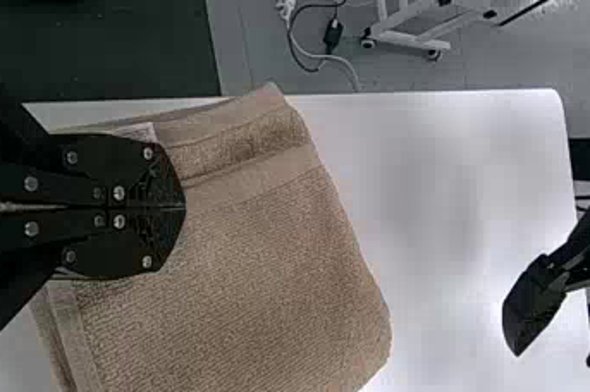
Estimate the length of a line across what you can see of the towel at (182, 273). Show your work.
Actual span ~ 19.8 cm
Opposite edges: (31, 308), (353, 235)
Apparent span = sqrt((353 - 31)**2 + (308 - 235)**2) = 330 px
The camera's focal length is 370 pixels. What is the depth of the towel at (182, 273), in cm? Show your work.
Depth = focal length * actual span / apparent span = 370 * 19.8 / 330 = 22.2 cm
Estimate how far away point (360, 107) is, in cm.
32.5
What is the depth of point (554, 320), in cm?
53.2
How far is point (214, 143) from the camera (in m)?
0.22
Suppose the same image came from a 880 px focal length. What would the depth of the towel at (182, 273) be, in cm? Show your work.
Depth = focal length * actual span / apparent span = 880 * 19.8 / 330 = 52.8 cm
